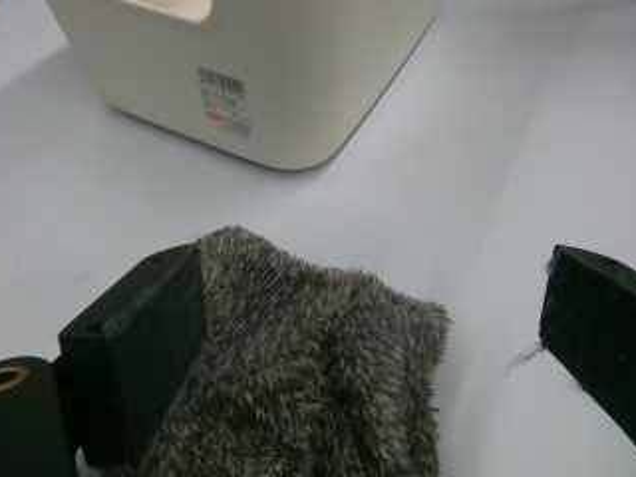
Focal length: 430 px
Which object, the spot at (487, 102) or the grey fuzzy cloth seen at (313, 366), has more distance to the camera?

the spot at (487, 102)

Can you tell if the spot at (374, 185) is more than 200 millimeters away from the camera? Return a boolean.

true

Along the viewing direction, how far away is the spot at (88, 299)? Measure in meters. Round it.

approx. 0.20 meters

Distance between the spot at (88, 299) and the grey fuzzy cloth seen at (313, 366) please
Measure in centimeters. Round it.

approx. 12 centimeters

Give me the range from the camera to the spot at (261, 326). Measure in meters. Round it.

approx. 0.19 meters

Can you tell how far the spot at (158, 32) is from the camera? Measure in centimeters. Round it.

approx. 20 centimeters

